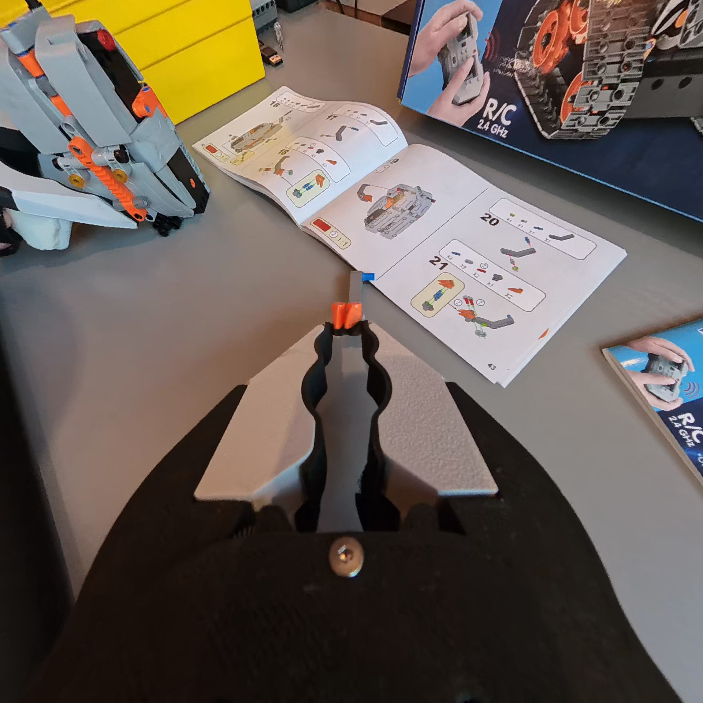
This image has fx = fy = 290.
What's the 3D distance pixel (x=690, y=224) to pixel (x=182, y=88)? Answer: I'd say 45.1 cm.
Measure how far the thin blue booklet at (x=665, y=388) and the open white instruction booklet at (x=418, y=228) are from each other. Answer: About 16.5 cm apart.
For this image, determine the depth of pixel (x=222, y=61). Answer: 31.0 cm, roughly.
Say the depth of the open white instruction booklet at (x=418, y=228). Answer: Maybe 21.1 cm.
